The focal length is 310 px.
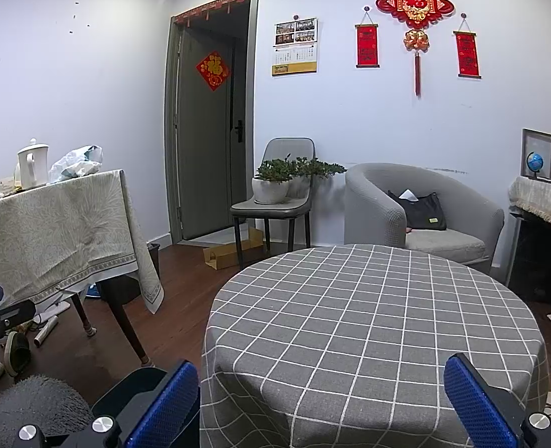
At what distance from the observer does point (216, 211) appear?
9.939ft

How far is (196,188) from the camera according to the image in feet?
9.28

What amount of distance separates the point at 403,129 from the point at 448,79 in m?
0.45

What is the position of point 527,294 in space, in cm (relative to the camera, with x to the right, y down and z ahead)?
(142.9, 35.6, 128.6)

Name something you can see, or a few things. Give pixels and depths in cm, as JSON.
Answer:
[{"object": "grey checked cloth", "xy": [371, 323], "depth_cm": 35.5}, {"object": "grey armchair", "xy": [421, 217], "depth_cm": 148.9}]

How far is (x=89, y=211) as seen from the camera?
27.81 inches

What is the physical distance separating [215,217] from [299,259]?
8.296 ft

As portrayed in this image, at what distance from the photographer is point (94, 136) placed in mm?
1850

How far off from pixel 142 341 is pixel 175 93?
2110 millimetres

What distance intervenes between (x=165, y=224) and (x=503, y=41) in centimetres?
294.2

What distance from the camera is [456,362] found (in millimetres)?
87

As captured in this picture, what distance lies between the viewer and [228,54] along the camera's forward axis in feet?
9.11

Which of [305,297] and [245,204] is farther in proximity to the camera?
[245,204]

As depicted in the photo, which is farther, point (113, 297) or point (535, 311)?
point (535, 311)

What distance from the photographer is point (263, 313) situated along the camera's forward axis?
1.295 feet

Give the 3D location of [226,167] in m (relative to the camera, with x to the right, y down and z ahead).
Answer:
(-0.496, -0.571, 3.062)

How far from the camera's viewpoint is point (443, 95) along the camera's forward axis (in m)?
1.54

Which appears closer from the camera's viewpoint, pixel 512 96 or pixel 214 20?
pixel 512 96
